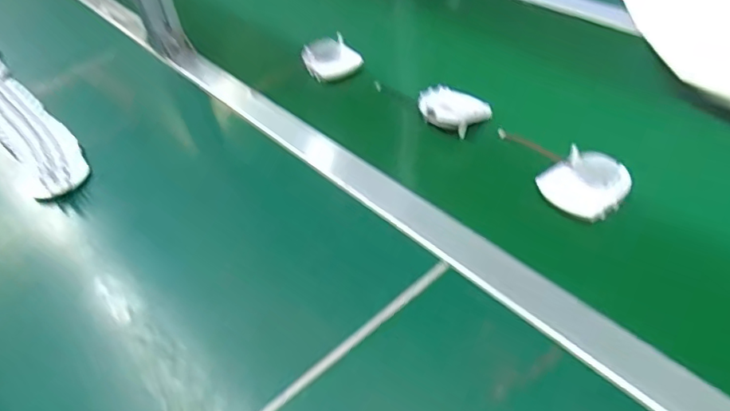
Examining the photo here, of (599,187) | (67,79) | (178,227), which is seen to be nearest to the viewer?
(599,187)

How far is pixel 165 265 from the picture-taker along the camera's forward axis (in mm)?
579

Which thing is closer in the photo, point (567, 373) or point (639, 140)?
point (567, 373)

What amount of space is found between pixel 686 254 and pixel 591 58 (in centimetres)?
28.3

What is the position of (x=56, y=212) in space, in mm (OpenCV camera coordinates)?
(-329, 8, 606)

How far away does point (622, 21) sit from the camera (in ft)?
2.418

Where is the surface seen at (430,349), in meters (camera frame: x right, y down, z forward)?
(0.047, 0.103, 0.406)

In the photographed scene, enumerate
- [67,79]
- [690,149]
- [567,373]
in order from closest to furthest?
[567,373] < [690,149] < [67,79]

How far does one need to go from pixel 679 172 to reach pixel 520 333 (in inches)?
15.63

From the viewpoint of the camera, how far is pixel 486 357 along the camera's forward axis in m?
0.406

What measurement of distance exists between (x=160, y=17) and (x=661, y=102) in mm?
660

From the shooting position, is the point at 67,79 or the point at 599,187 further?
the point at 67,79

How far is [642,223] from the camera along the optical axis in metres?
0.710

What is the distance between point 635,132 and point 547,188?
263 millimetres

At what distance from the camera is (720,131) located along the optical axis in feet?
2.104

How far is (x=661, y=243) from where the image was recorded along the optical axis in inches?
27.66

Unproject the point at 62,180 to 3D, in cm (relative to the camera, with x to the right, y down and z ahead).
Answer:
(-32.3, -2.6, 60.6)

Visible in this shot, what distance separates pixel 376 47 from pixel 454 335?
811 millimetres

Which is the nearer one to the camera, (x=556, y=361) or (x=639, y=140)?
(x=556, y=361)

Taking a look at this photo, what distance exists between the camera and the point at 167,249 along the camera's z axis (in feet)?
1.932

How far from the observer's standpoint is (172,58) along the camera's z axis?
31.58 inches

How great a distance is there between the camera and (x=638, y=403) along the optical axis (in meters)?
0.376

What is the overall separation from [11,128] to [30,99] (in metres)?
0.071
